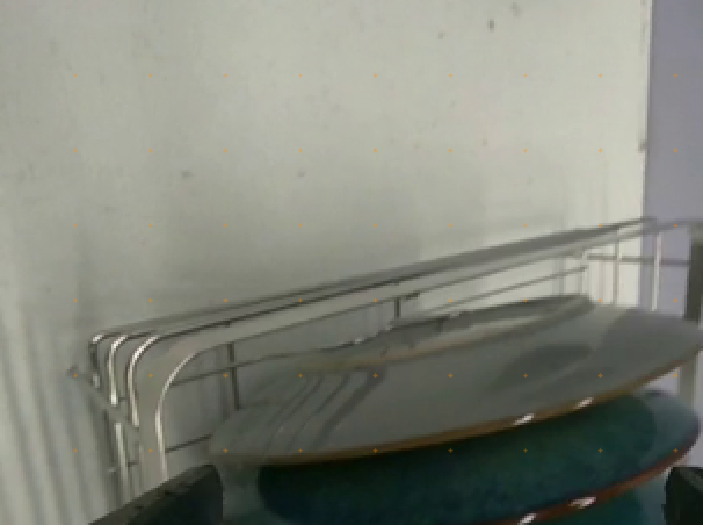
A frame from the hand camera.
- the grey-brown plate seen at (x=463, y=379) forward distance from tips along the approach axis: 83 mm.
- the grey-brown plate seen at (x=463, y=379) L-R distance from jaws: Right by 6 mm.
